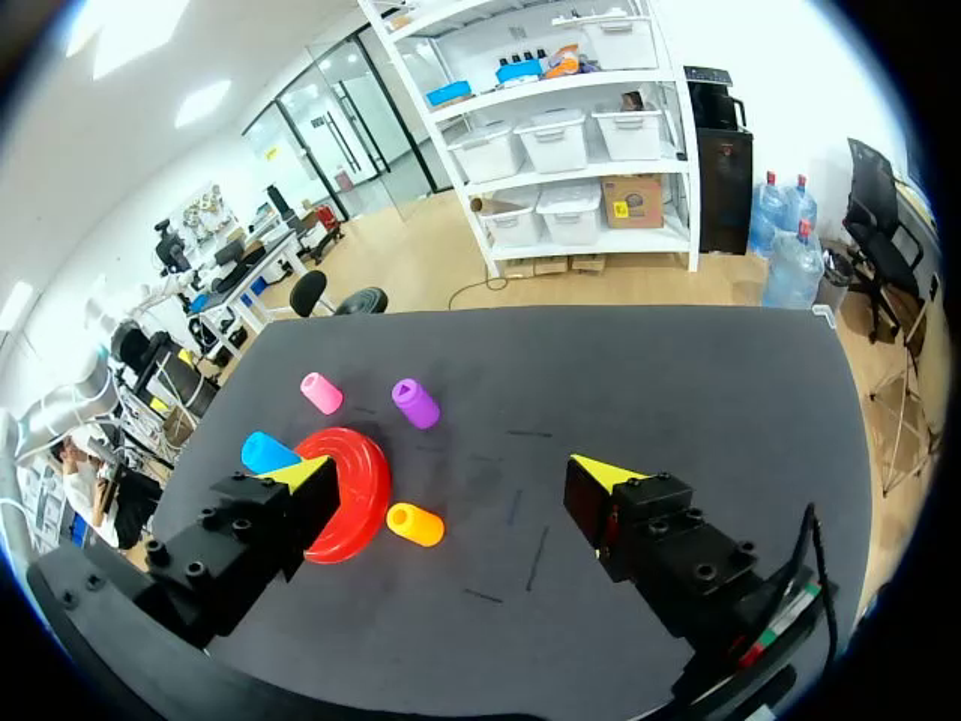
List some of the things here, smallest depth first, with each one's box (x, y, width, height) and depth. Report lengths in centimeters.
- orange plastic cup: [387, 503, 57, 44]; 22.8 cm
- red plate: [294, 428, 96, 135]; 31.1 cm
- purple plastic cup: [392, 379, 48, 51]; 32.0 cm
- white storage bin: [593, 110, 69, 51]; 92.2 cm
- white storage bin: [514, 110, 73, 63]; 102.7 cm
- white metal shelf: [465, 143, 224, 52]; 107.4 cm
- white storage bin: [449, 120, 74, 63]; 118.8 cm
- white metal shelf: [491, 207, 200, 54]; 123.1 cm
- cardboard box: [602, 174, 62, 56]; 123.5 cm
- white storage bin: [536, 180, 66, 65]; 127.1 cm
- black office chair: [290, 270, 97, 48]; 138.3 cm
- cardboard box: [571, 254, 36, 19]; 144.3 cm
- white storage bin: [479, 186, 65, 62]; 146.9 cm
- cardboard box: [535, 255, 34, 21]; 156.6 cm

